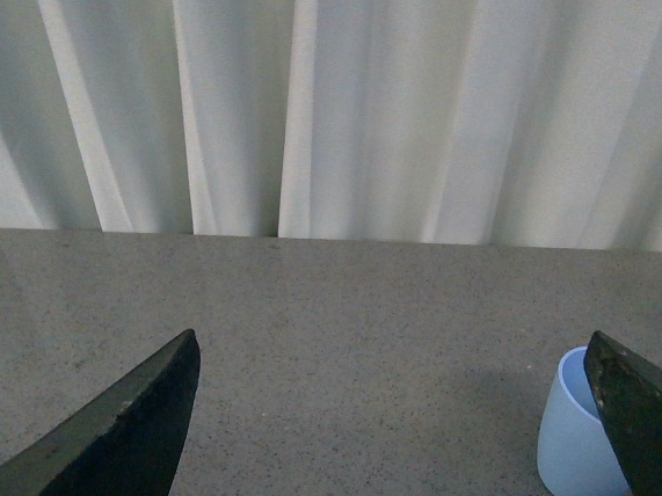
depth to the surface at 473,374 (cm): 44.3
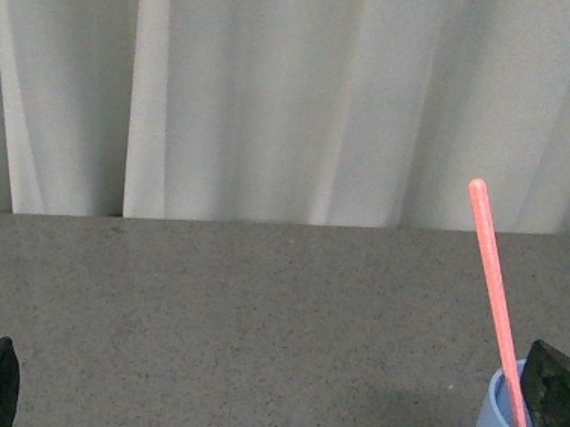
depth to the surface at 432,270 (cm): 61.9
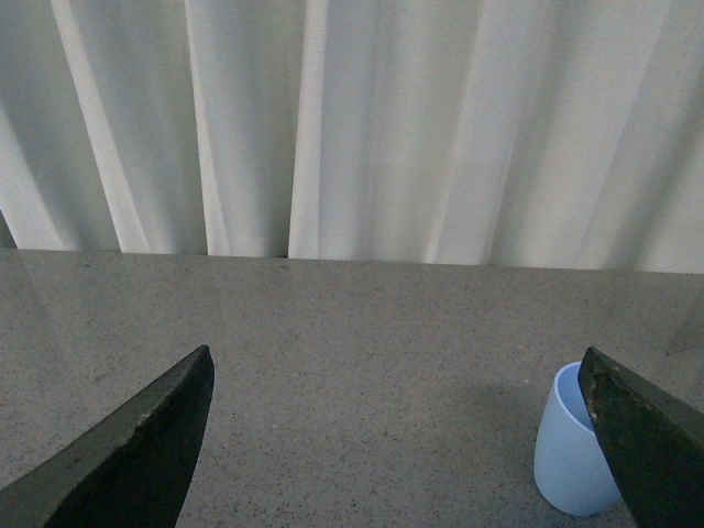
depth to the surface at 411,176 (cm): 59.8
